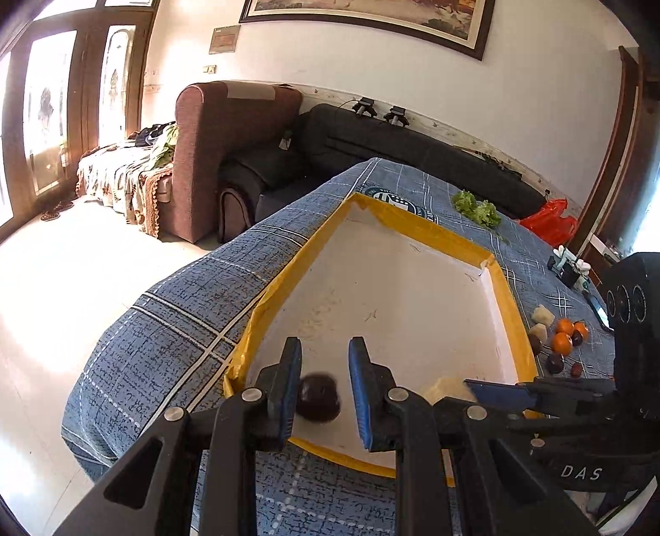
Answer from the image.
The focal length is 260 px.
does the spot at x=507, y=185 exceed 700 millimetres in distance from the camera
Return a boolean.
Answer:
True
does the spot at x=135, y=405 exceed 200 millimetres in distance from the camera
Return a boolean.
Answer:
False
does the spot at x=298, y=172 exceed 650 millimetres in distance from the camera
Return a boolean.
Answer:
True
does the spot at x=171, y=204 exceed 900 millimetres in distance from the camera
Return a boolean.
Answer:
True
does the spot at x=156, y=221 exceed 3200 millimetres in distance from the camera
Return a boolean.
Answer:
False
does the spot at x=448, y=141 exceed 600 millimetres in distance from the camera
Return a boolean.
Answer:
True
